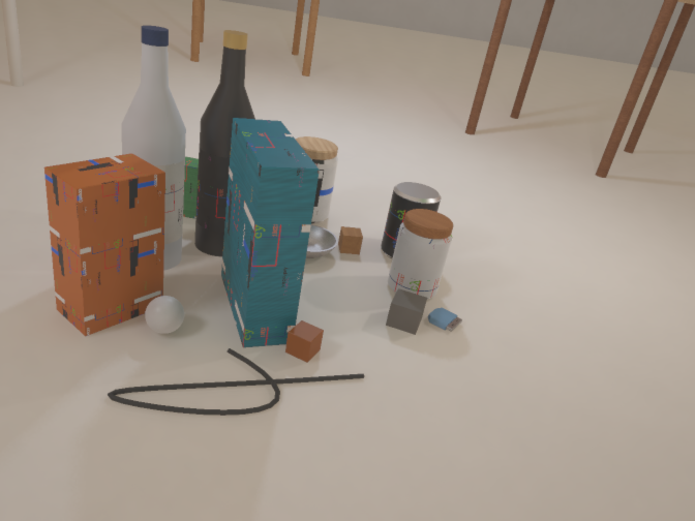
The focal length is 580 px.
- est. distance point (80, 219) to the box near (106, 239): 3.9 centimetres.
- depth order the jar near (421, 252) vs the cube near (350, 240) - farther: The cube.
- direct distance point (223, 147)–the jar near (421, 252): 29.5 centimetres.
- camera range to the box near (106, 239): 59.4 centimetres.
- the block near (304, 341) range from camera: 64.3 centimetres.
- farther from viewpoint point (245, 237) vs point (223, 147): Point (223, 147).
- estimated depth of point (289, 143): 63.0 centimetres.
- point (512, 169) depth estimate: 144.9 centimetres.
